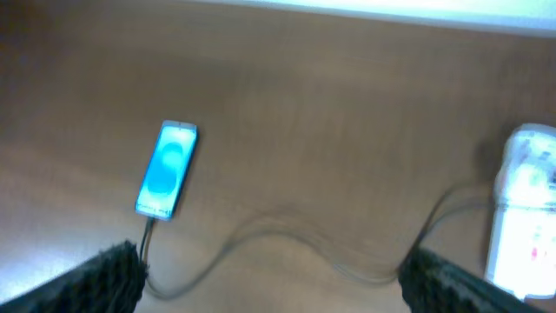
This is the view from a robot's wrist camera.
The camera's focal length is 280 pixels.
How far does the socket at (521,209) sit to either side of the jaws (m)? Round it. right 0.31 metres
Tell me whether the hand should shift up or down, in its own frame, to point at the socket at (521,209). down
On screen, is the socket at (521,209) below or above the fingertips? above
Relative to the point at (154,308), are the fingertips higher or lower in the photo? higher
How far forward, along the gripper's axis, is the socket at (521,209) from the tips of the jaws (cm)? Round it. about 22 centimetres
